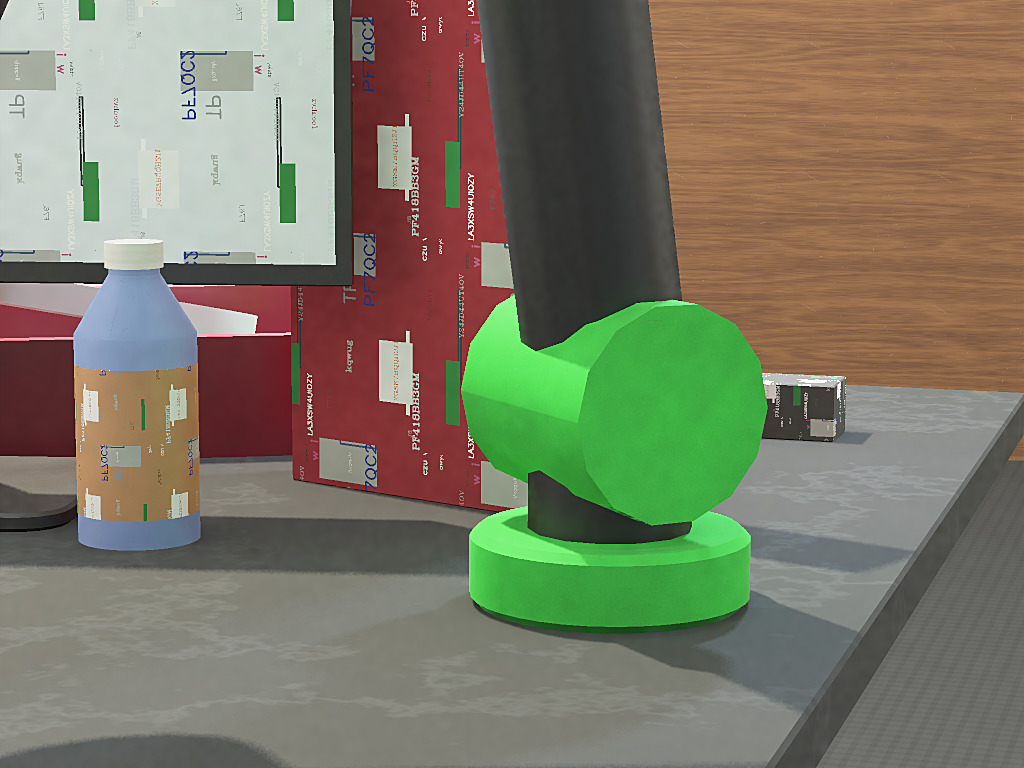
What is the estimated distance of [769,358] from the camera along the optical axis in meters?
5.252

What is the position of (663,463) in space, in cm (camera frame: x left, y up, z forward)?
(-6.6, -3.5, 106.6)

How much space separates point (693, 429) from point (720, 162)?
4.177 meters

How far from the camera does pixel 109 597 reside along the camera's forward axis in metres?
1.130

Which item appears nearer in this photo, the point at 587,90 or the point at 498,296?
the point at 587,90

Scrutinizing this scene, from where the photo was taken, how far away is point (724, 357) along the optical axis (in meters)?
1.075

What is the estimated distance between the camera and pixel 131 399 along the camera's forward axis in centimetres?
121.9

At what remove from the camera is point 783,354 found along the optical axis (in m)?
5.247

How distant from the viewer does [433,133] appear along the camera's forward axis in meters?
1.325

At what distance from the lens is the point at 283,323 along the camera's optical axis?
1.779 meters

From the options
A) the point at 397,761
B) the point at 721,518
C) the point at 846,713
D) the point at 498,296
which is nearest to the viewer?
the point at 397,761

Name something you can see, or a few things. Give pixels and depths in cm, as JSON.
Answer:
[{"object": "bottle", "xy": [136, 408], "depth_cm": 122.0}]

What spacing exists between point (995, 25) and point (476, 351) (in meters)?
4.163

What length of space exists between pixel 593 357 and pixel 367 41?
14.49 inches

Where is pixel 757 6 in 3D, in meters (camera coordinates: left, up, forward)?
(-0.520, 0.799, 5.146)

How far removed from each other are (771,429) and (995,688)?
1.978 m

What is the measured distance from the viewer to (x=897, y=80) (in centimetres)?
513.3

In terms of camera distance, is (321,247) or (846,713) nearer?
(846,713)
